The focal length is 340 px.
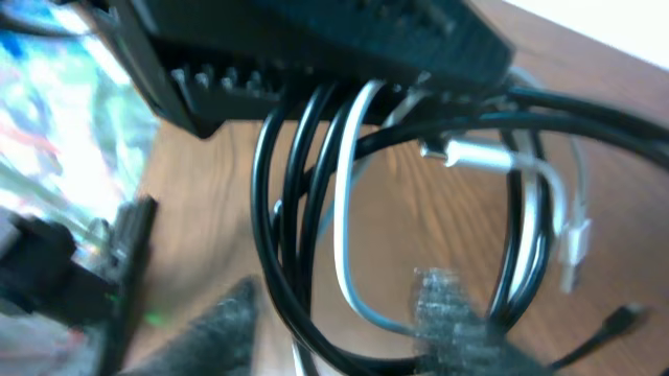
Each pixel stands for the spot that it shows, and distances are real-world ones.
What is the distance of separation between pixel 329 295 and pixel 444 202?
0.165 meters

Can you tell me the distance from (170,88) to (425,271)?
0.998 feet

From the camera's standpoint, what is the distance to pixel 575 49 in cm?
47.9

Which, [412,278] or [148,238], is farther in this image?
[148,238]

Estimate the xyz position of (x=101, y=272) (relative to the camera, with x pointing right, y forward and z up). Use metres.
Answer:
(-0.321, 0.471, -0.120)

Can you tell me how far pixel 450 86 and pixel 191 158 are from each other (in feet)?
2.176

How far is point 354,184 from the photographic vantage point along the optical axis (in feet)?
1.485

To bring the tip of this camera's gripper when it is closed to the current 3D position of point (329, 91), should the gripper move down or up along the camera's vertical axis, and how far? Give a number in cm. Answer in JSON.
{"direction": "up", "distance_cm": 5.8}

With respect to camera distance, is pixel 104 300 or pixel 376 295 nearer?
pixel 376 295

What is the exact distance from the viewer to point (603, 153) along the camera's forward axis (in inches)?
13.96

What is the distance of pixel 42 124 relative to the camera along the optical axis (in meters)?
0.851

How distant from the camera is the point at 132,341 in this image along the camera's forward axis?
1.351ft

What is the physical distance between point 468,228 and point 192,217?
0.405 m

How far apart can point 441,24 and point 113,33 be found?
75 mm

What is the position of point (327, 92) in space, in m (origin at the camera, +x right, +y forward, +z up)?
(-0.001, 0.084, 0.023)

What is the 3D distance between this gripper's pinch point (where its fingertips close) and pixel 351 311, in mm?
259

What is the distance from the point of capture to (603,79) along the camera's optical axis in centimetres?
42.2

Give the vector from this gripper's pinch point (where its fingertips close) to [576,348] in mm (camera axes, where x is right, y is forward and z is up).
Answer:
(185, 159, -88)

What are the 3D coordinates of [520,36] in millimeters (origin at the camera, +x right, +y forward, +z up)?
(308, 549, 246)

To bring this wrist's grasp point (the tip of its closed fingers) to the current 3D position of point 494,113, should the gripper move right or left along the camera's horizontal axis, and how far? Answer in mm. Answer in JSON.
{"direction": "right", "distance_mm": 43}

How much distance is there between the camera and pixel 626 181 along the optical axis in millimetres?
326

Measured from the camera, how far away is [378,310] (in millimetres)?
327

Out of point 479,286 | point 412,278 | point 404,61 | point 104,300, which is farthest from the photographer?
point 104,300

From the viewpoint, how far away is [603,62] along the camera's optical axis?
443 mm

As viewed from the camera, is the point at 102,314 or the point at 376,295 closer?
the point at 376,295

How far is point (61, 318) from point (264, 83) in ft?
1.485

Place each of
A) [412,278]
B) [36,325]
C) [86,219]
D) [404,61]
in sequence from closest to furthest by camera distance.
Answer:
[404,61], [412,278], [36,325], [86,219]
